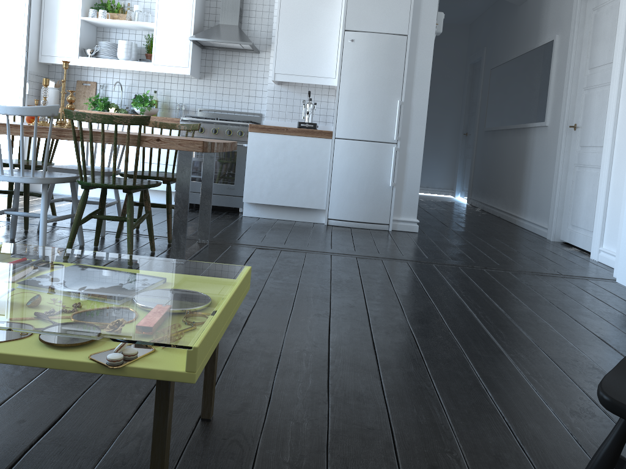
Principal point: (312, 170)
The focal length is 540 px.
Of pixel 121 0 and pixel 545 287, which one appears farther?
pixel 121 0

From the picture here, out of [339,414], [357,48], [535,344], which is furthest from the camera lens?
[357,48]

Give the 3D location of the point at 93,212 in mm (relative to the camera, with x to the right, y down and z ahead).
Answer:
(-1285, 246, 3158)

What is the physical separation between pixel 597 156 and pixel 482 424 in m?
3.81

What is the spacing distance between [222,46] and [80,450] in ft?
16.1

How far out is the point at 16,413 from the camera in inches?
54.6

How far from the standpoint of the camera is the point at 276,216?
512cm

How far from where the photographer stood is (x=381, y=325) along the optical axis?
232 cm

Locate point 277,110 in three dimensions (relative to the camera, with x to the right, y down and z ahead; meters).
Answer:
(-0.38, -0.64, 5.69)

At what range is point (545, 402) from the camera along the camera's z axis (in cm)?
173

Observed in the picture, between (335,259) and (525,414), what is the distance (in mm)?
2021

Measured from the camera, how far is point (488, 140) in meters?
7.86

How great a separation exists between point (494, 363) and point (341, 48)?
3.49m

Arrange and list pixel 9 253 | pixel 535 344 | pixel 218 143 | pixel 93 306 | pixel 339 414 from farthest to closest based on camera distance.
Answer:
pixel 93 306
pixel 9 253
pixel 218 143
pixel 535 344
pixel 339 414

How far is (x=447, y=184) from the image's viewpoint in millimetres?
9829

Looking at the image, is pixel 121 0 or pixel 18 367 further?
pixel 121 0

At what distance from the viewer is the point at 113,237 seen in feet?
12.0

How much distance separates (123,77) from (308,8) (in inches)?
86.7

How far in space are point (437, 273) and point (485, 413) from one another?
1.84m

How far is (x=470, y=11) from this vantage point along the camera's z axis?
346 inches

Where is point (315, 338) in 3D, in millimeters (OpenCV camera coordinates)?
(11, 657, 2101)

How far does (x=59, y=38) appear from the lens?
5509 mm

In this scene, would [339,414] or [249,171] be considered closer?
[339,414]
